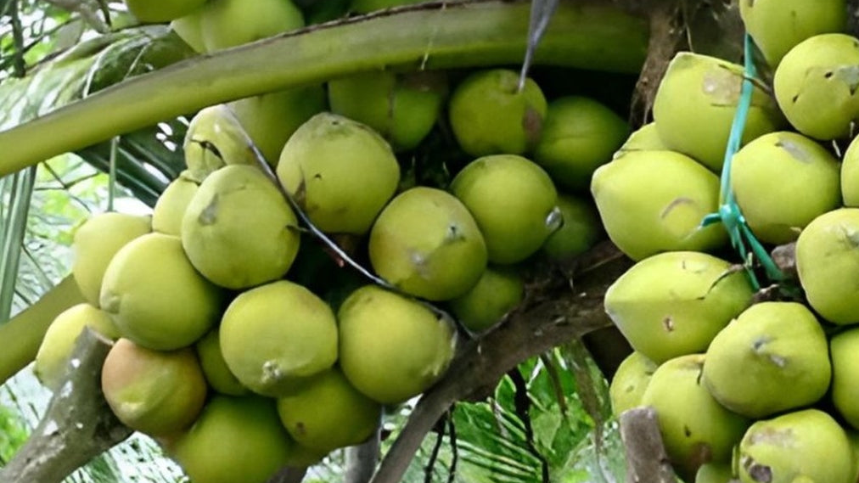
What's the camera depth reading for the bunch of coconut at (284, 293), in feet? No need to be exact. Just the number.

10

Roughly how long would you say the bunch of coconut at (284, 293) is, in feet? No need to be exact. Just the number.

3

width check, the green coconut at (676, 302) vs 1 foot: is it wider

no

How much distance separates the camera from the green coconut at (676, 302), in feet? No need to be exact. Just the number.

9

